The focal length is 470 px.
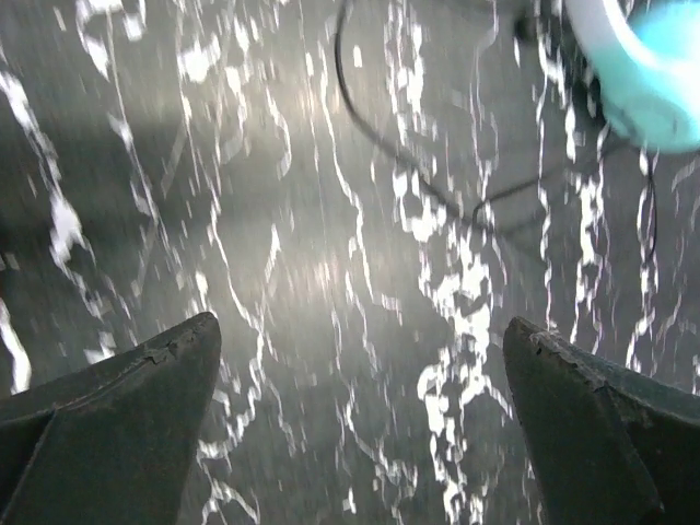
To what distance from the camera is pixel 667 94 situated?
260 mm

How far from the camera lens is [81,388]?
86 mm

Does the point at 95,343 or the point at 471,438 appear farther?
the point at 471,438

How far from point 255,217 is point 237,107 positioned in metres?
0.056

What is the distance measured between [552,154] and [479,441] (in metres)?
0.212

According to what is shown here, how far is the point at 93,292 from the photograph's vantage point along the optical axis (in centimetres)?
23.9

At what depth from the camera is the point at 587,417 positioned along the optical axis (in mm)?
89

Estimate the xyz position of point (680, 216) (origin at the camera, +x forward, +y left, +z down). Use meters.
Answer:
(0.361, -0.262, -0.037)

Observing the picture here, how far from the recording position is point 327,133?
0.257m

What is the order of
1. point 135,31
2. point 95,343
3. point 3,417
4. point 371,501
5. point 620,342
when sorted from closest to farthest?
1. point 3,417
2. point 135,31
3. point 95,343
4. point 371,501
5. point 620,342

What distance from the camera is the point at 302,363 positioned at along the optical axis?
285 millimetres

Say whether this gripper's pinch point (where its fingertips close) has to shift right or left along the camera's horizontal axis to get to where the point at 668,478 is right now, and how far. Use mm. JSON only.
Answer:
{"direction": "right", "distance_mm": 42}

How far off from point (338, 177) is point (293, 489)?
0.200m

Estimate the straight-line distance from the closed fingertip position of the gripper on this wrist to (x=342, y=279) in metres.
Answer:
0.132

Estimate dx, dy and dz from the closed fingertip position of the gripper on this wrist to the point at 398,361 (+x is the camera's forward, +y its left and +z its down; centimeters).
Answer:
(15.8, -2.9, 4.5)

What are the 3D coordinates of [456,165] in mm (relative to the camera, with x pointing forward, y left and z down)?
(287, -65, -59)

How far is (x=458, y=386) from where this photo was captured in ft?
1.079

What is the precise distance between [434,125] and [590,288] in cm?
17.9

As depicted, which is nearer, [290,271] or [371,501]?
[290,271]

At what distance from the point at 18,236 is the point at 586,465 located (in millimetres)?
246

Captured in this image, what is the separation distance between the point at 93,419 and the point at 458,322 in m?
0.263

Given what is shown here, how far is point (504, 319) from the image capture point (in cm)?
32.8

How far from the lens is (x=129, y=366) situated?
0.098 m

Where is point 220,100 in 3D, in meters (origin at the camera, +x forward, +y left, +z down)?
(0.236, 0.064, -0.080)

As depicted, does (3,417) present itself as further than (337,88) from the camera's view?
No

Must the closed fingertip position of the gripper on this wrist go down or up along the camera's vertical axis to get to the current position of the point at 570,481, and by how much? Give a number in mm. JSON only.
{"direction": "down", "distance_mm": 27}

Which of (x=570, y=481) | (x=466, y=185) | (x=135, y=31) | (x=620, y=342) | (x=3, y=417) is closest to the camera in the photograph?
(x=3, y=417)
